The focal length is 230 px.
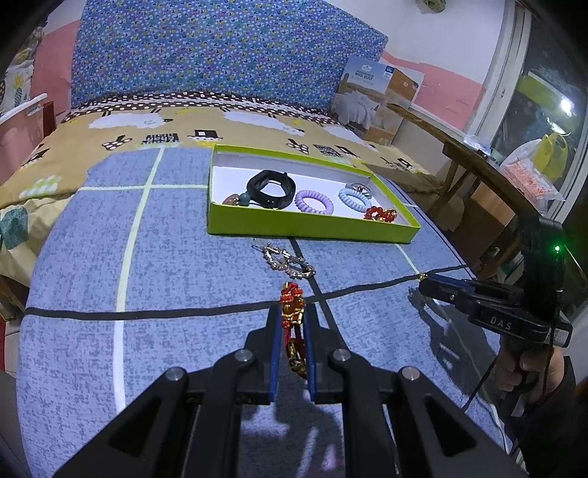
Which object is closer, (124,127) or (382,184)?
(382,184)

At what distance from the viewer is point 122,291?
0.430ft

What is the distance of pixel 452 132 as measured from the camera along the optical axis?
0.957 m

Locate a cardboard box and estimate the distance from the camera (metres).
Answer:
[379,104], 1.011 metres

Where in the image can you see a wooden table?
(474, 165)

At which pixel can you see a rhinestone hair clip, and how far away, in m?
(289, 262), 0.206 m

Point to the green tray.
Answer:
(312, 229)

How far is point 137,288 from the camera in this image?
0.139m

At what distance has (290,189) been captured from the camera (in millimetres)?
271

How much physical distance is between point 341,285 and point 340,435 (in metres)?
0.131

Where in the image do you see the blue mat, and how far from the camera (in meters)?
(184, 264), 0.169 meters

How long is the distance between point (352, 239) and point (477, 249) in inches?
47.56

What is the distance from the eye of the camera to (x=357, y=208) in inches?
12.27

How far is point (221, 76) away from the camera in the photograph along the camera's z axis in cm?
93.4

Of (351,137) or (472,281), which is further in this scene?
(351,137)

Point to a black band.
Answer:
(271, 189)

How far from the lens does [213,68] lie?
87.7 cm

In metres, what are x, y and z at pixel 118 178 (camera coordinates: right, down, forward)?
(-0.222, -0.095, 0.217)

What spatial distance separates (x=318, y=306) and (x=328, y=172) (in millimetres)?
254

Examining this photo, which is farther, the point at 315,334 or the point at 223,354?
the point at 223,354

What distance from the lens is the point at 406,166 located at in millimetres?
1025

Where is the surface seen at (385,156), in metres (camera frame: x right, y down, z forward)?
(0.495, -0.503, 1.032)

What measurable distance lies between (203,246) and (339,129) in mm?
1233
